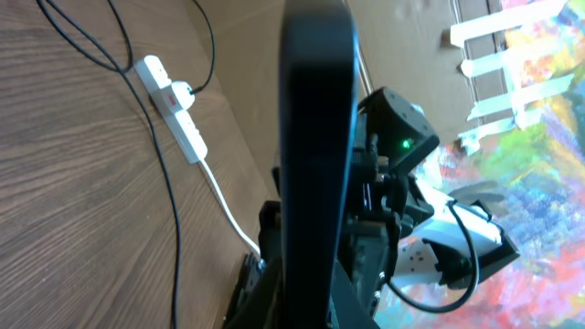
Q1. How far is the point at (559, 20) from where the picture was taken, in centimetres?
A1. 86.8 cm.

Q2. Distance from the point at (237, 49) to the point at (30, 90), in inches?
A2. 26.6 in.

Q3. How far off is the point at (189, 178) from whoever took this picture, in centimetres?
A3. 55.5 cm.

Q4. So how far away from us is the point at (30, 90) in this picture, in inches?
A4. 12.0 in.

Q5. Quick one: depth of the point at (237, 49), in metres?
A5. 0.914 m.

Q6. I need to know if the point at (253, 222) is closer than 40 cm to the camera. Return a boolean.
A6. False

